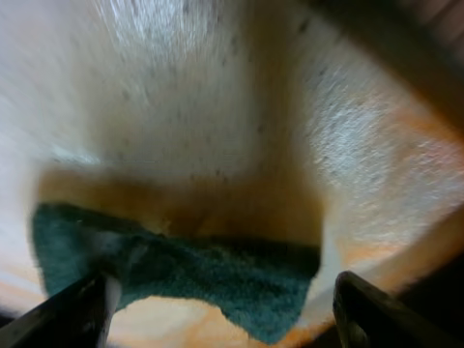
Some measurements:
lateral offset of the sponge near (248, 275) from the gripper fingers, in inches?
Something like 0.3 in to the right.
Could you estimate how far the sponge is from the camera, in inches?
I'd say 3.9 in.
